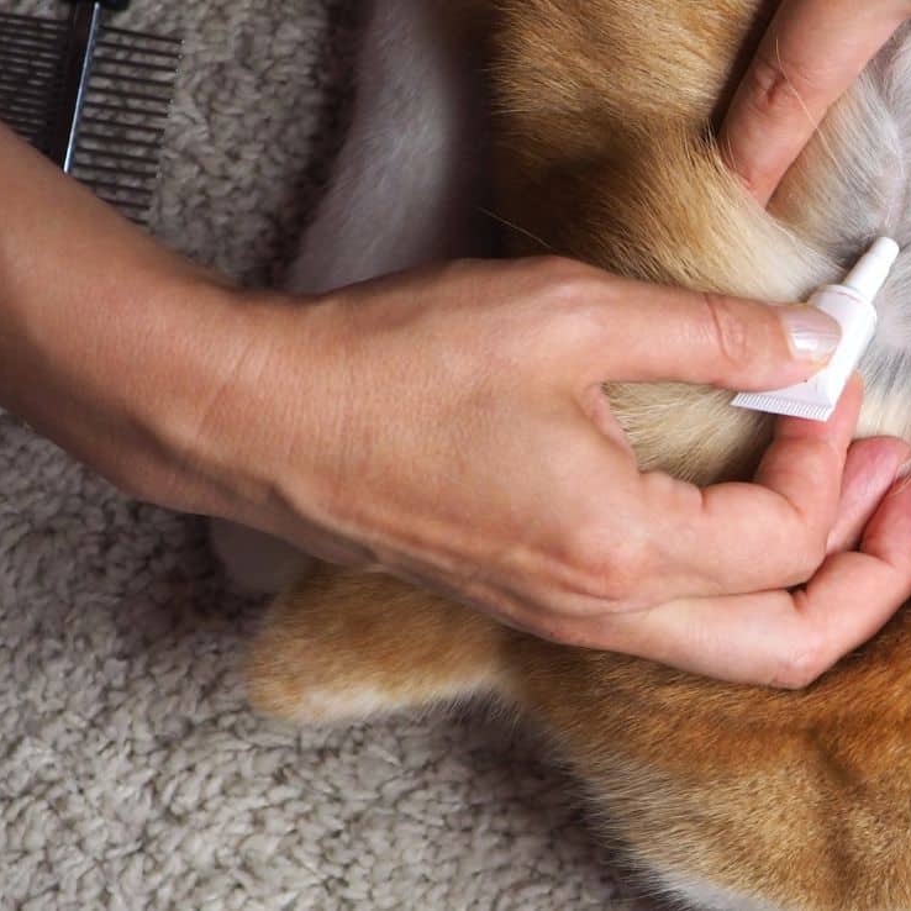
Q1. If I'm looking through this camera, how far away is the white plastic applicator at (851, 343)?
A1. 586 millimeters.

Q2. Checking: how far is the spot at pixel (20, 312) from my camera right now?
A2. 572 millimeters.

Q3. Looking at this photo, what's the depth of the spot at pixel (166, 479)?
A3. 581 millimeters.

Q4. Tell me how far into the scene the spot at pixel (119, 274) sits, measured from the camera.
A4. 567 millimeters.

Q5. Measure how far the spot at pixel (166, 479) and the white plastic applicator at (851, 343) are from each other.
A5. 179 millimeters.

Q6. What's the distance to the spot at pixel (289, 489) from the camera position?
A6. 565 millimeters.

